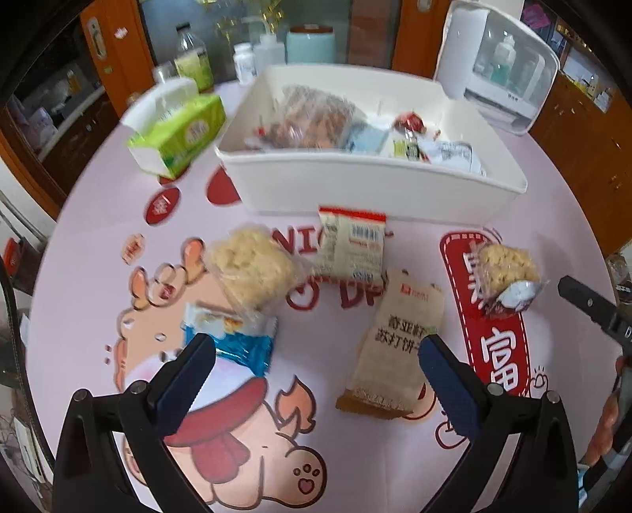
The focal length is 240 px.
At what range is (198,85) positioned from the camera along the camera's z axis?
0.369 metres

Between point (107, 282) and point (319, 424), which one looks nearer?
point (319, 424)

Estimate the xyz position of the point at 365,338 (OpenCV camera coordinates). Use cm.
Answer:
(4.4, 6.1, 19.8)

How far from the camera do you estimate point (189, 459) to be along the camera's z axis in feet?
0.473

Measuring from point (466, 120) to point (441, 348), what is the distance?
0.355m

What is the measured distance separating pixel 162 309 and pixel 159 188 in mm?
180

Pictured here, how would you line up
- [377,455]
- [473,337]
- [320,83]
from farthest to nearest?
[320,83]
[473,337]
[377,455]

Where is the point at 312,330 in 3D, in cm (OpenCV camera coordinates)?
(-0.1, 5.4, 20.1)

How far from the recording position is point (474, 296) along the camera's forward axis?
21.3cm

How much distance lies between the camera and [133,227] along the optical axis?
0.249 metres

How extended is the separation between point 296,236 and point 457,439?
0.847 ft

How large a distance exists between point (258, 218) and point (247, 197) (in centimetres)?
3.2

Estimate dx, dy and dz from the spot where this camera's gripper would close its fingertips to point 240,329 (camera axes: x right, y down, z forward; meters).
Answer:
(-0.058, 0.015, 0.053)

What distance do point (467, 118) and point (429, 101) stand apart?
0.082 metres

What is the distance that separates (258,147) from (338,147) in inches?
3.22

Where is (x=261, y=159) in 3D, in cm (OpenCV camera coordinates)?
(-4.1, -8.3, 17.2)

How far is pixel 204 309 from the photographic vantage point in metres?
0.190

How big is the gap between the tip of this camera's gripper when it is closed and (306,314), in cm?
7.8

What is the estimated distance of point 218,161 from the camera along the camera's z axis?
11.59 inches

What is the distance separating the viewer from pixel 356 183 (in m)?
0.200

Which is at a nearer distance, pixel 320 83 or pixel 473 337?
pixel 473 337

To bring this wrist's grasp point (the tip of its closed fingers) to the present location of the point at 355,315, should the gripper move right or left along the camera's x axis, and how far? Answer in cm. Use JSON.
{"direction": "right", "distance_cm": 3.6}

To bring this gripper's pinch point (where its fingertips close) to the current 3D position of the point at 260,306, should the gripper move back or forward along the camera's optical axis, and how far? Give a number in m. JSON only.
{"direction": "forward", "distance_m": 0.051}

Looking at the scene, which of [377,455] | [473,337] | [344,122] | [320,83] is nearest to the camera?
[377,455]

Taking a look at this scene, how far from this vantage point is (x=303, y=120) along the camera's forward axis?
213 mm

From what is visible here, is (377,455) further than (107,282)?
No

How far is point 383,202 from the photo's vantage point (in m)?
0.222
